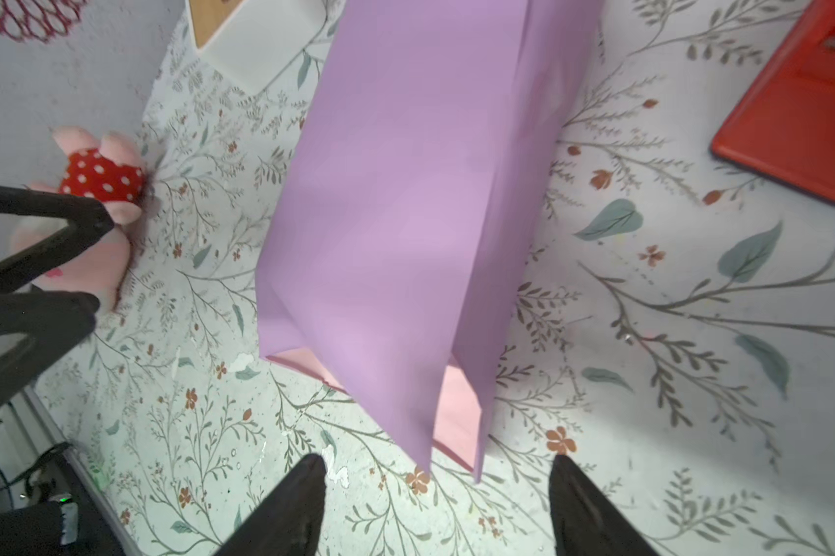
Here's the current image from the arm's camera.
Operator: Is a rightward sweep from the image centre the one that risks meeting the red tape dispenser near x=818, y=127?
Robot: yes
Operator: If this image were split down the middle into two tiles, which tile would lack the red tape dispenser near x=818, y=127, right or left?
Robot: left
